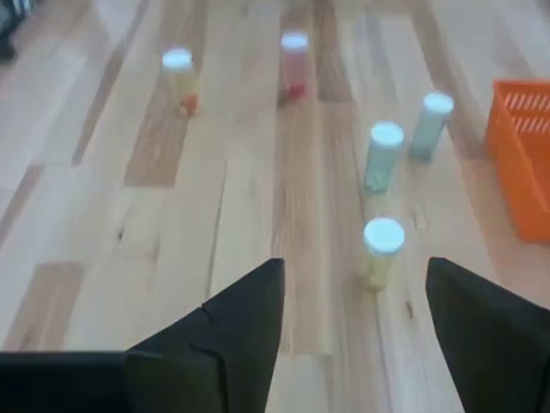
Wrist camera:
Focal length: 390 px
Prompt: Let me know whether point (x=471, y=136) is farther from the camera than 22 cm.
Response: Yes.

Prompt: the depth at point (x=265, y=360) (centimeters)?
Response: 8.4 cm.

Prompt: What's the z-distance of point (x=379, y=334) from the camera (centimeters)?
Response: 27.3 cm.

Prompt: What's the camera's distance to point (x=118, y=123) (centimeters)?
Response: 41.0 cm.

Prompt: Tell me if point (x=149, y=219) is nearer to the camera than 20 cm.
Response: No.

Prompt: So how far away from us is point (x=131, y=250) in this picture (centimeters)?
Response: 32.3 cm.

